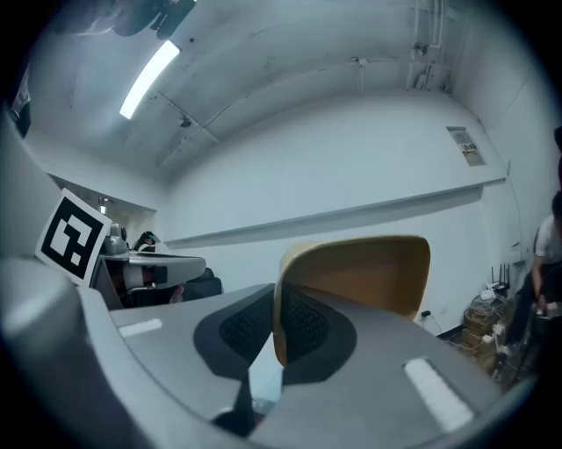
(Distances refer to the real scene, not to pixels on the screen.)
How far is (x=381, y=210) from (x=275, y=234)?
1.089 meters

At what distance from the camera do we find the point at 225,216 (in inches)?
61.35

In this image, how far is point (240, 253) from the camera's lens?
5.057 ft

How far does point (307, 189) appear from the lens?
3.979ft

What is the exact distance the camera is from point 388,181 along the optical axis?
93.6 centimetres

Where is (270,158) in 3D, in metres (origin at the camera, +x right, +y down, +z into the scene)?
(-0.120, -0.739, 1.463)

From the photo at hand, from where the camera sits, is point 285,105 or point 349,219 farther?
point 285,105

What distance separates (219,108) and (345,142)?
5.699ft

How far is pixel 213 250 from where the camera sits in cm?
172.7

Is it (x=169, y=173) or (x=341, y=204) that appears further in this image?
(x=169, y=173)

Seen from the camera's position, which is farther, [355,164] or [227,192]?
[227,192]

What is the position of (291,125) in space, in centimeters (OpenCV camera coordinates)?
(12.5, -120.5, 145.9)

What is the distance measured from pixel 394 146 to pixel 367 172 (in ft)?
1.469

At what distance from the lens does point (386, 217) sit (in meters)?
1.029

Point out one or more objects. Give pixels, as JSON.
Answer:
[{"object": "tan wall", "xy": [359, 272]}]

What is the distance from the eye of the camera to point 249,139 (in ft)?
5.547

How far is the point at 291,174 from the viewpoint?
4.300ft

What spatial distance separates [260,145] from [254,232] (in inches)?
44.63
